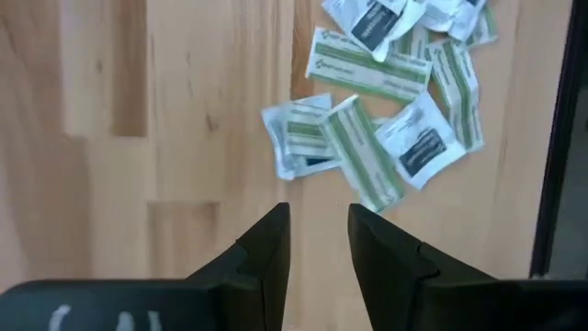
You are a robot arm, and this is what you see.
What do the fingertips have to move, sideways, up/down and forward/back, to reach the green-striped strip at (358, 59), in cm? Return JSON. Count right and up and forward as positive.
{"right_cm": 3.2, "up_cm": 5.6, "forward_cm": 11.5}
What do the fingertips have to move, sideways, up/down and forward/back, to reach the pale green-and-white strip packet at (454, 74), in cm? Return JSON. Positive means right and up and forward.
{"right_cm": 10.5, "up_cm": 4.6, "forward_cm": 13.0}
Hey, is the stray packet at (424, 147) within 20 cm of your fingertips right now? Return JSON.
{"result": true}
